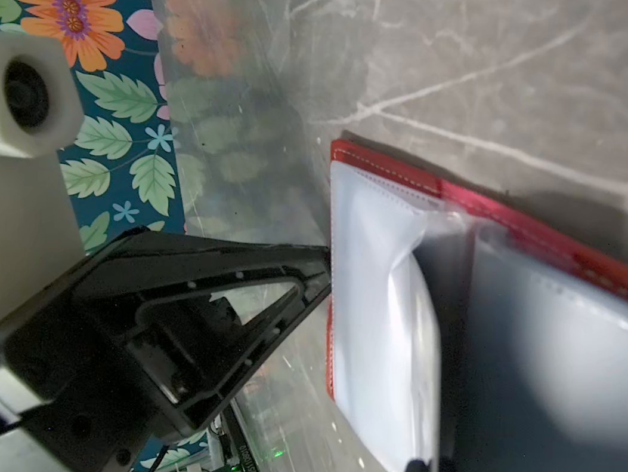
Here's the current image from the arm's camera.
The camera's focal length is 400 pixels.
Say the depth of point (160,263). No need to be exact. roughly 15 centimetres
What's the camera depth reading for point (269,340)? No need to be exact. roughly 17 centimetres
Of point (411,136) and point (67,420), which lies nearer to the camera? point (411,136)
Which lies at a shorter distance from the camera: point (230,363) or point (371,389)? point (371,389)
In this picture, how far from the camera is point (451,117)? No need to be exact. roughly 9 centimetres
Distance of point (371,389) relative to point (451,117)? No need to be exact. roughly 9 centimetres
